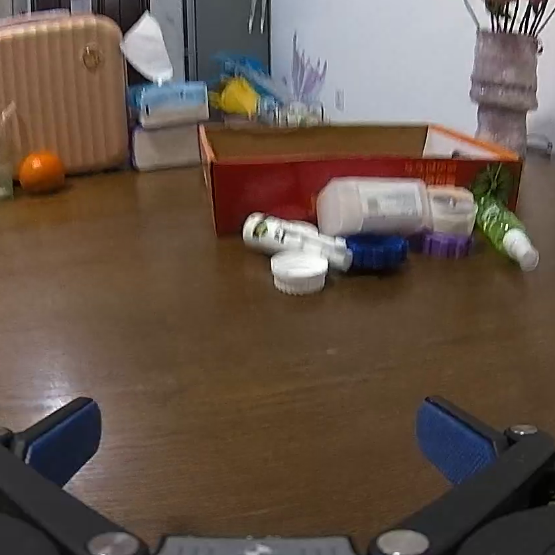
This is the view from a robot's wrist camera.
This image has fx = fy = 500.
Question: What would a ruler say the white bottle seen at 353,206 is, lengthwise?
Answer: 93 millimeters

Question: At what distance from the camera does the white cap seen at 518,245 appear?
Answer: 369 millimeters

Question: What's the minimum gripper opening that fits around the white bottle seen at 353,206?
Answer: 44 millimeters

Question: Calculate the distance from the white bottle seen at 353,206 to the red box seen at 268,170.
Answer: 87 millimeters

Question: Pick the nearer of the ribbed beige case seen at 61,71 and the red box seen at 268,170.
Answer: the red box

